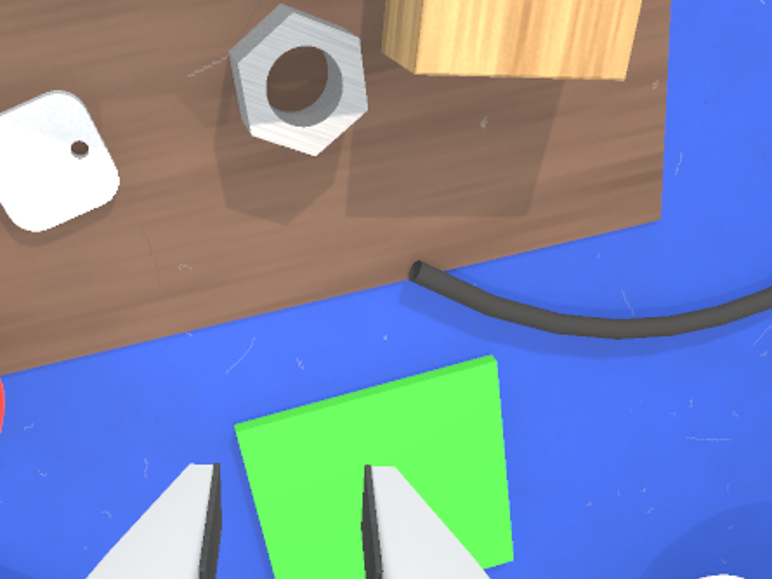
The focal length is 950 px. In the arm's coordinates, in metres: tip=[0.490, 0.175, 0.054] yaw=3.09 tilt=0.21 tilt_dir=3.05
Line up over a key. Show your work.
Key: at (33, 167)
Where the gripper would land: (209, 252)
Error right in the picture ~ -0.037 m
Error up in the picture ~ 0.023 m
Picture right, in the arm's axes = (cos(yaw), sin(yaw)) = (cos(3.09), sin(3.09)) = (-0.999, 0.052)
Picture up, in the arm's axes = (-sin(yaw), cos(yaw)) = (-0.052, -0.999)
Move = error right * picture right + error up * picture up = -0.037 * (-0.999, 0.052) + 0.023 * (-0.052, -0.999) = (0.036, -0.025) m
Target = tip + move = (0.490, 0.175) + (0.036, -0.025) = (0.526, 0.150) m
Distance to move = sqrt(0.036**2 + (-0.025)**2) = 0.044 m
Lined up before moving (within 0.02 m)? 0.044 >= 0.02, so no
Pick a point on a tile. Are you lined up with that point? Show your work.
Tile: at (377, 429)
Where the gripper would land: (209, 252)
Error right in the picture ~ 0.044 m
Error up in the picture ~ -0.053 m
Picture right, in the arm's axes = (cos(yaw), sin(yaw)) = (cos(3.09), sin(3.09)) = (-0.999, 0.052)
Picture up, in the arm's axes = (-sin(yaw), cos(yaw)) = (-0.052, -0.999)
Move = error right * picture right + error up * picture up = 0.044 * (-0.999, 0.052) + (-0.053) * (-0.052, -0.999) = (-0.041, 0.055) m
Target = tip + move = (0.490, 0.175) + (-0.041, 0.055) = (0.449, 0.230) m
Distance to move = sqrt((-0.041)**2 + 0.055**2) = 0.069 m
Lined up (within 0.02 m)? 0.069 >= 0.02, so no
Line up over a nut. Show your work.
Nut: at (333, 97)
Where the gripper would land: (209, 252)
Error right in the picture ~ 0.027 m
Error up in the picture ~ 0.037 m
Picture right, in the arm's axes = (cos(yaw), sin(yaw)) = (cos(3.09), sin(3.09)) = (-0.999, 0.052)
Picture up, in the arm's axes = (-sin(yaw), cos(yaw)) = (-0.052, -0.999)
Move = error right * picture right + error up * picture up = 0.027 * (-0.999, 0.052) + 0.037 * (-0.052, -0.999) = (-0.029, -0.036) m
Target = tip + move = (0.490, 0.175) + (-0.029, -0.036) = (0.461, 0.139) m
Distance to move = sqrt((-0.029)**2 + (-0.036)**2) = 0.046 m
Lined up before moving (within 0.02 m)? 0.046 >= 0.02, so no
